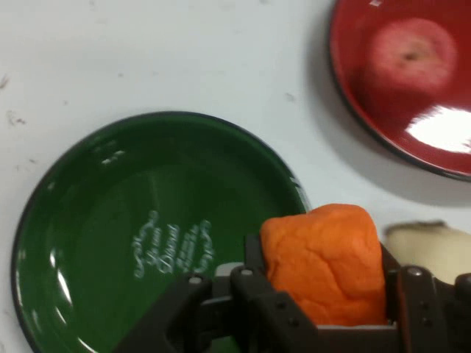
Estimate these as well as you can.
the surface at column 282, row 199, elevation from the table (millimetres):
21
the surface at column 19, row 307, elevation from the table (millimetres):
27
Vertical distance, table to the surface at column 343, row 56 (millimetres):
27
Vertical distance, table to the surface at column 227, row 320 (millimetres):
218
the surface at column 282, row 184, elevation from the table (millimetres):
26
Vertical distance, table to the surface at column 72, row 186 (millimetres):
17
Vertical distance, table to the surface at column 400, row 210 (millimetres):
0
